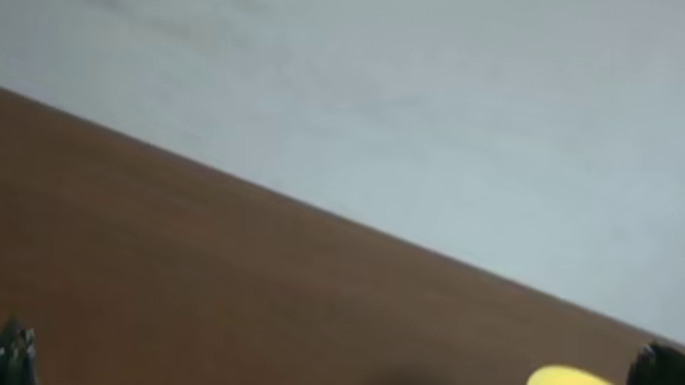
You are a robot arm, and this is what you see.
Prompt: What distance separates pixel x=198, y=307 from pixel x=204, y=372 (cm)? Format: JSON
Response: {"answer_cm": 6.2}

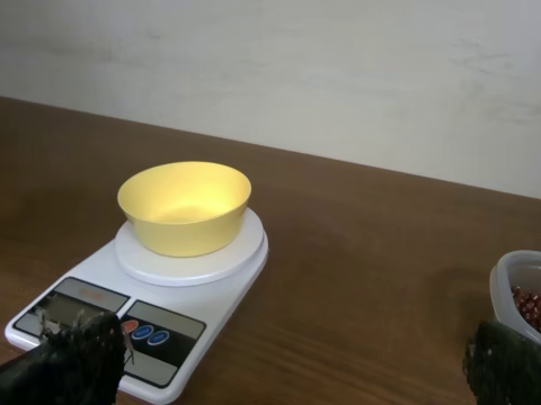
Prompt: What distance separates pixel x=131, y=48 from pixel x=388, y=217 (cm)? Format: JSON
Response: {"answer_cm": 57.1}

